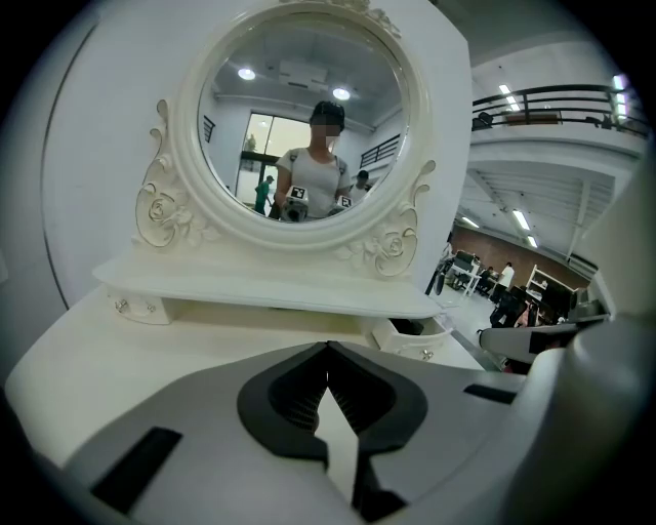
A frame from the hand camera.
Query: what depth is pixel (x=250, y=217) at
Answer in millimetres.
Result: 262 mm.
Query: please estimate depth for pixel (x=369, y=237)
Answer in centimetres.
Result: That's 33.8 cm.
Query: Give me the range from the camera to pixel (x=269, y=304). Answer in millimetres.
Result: Looks like 219 mm.
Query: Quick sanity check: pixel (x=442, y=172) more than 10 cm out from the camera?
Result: Yes
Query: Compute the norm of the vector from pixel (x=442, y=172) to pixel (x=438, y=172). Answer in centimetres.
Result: About 1.8 cm apart.
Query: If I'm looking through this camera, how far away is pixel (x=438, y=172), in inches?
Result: 13.8 in from the camera.
